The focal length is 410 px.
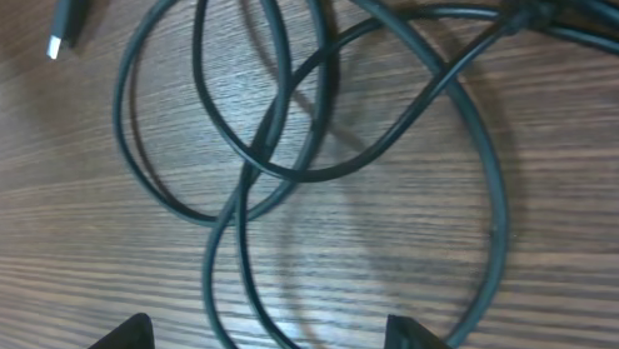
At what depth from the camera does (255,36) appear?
0.465 feet

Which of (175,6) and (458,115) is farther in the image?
(175,6)

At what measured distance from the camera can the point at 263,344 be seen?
0.165m

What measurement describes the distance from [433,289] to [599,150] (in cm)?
5.7

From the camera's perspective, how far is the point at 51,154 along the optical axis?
0.711 ft

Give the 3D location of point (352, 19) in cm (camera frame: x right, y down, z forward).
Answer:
(1.2, -4.7, 12.5)

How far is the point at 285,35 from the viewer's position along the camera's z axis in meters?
0.126

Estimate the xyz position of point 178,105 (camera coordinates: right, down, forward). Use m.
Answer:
(-0.054, -0.028, 0.165)

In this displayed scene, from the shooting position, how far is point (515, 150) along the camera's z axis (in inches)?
4.35

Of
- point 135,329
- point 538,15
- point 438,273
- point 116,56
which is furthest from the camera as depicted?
point 116,56

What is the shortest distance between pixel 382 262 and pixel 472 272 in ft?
0.088

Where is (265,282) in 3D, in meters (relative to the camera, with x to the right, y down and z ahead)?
(-0.017, 0.043, 0.158)

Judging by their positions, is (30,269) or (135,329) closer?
(135,329)

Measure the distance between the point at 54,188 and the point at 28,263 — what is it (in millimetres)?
74

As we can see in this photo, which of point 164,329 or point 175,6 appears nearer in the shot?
point 175,6

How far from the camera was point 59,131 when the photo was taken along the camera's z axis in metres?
0.210

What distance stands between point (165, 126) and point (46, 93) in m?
0.093

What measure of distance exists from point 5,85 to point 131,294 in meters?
0.149

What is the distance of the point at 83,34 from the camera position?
0.612ft

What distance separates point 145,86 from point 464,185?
133 mm

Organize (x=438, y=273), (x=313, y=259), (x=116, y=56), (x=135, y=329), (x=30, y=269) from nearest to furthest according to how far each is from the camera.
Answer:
1. (x=135, y=329)
2. (x=438, y=273)
3. (x=313, y=259)
4. (x=116, y=56)
5. (x=30, y=269)

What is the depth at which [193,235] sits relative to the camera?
17.3 centimetres

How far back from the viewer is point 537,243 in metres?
0.112
